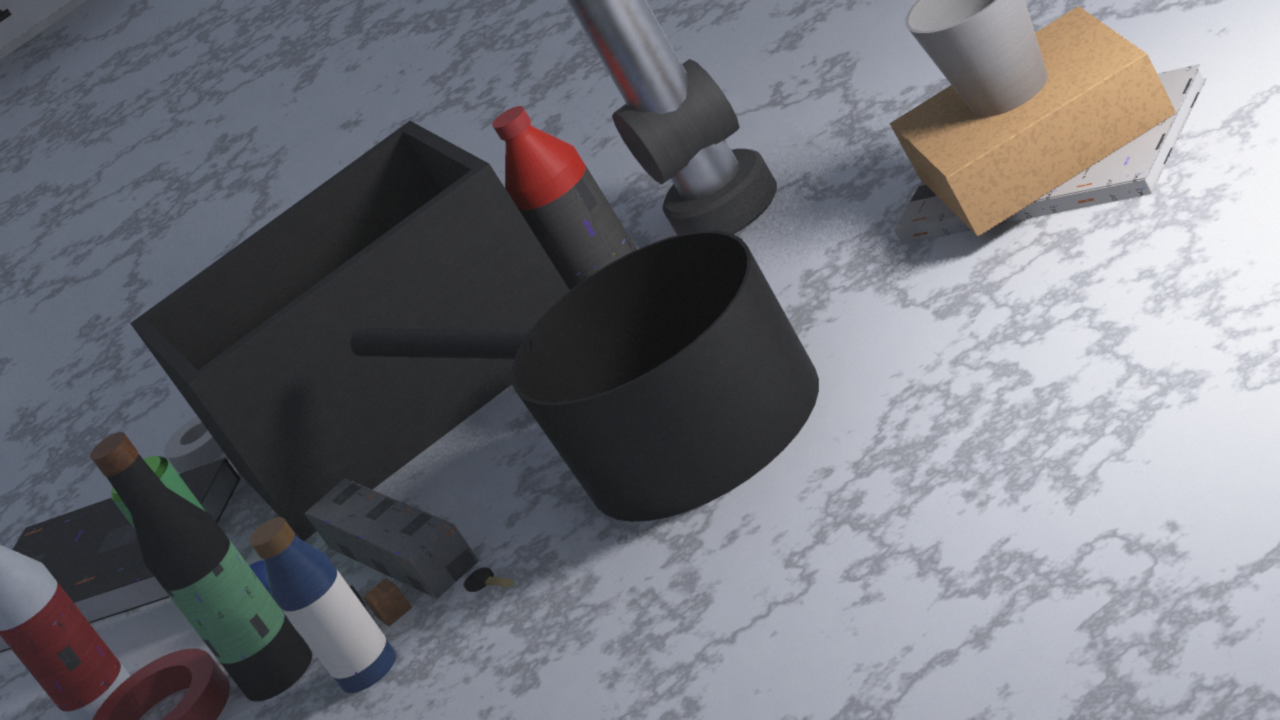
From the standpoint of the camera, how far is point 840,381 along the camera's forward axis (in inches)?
79.30

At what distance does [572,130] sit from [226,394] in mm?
604

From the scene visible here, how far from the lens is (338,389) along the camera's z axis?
2.225 metres

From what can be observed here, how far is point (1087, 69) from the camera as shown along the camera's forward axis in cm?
205.6

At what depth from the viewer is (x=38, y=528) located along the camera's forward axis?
2.478 metres

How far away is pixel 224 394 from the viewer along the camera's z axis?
86.11 inches

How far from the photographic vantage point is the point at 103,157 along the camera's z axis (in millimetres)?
3369

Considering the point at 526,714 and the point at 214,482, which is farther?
the point at 214,482

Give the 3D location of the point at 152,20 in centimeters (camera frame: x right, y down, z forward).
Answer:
(-66.8, -46.5, 376.1)

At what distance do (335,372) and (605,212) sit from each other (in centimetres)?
26.7

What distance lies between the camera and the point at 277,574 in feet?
6.437

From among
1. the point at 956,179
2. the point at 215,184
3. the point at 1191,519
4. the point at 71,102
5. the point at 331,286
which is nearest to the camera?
the point at 1191,519

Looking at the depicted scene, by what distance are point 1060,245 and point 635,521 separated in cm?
37.1

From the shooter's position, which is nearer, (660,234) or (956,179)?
(956,179)

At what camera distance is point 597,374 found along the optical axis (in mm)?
2109

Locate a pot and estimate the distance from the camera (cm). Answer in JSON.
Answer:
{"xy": [670, 410], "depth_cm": 193.1}

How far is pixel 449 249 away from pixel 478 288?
4.3cm

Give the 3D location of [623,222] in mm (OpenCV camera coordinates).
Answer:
(-15, -122, 2435)
